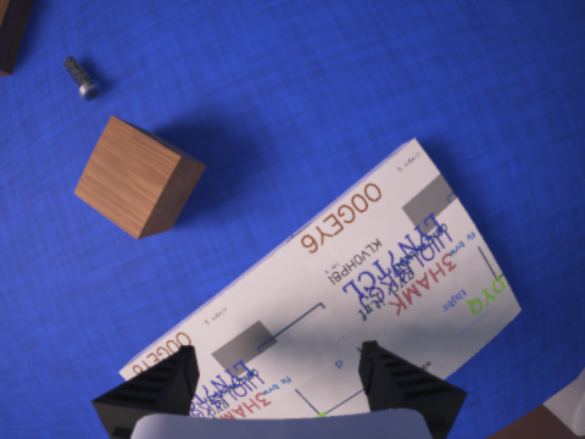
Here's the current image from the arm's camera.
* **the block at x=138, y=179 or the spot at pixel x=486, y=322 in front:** block at x=138, y=179
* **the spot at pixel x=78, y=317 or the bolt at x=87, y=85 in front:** bolt at x=87, y=85
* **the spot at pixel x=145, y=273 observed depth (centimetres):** 20.0
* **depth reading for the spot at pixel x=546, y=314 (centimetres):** 19.9
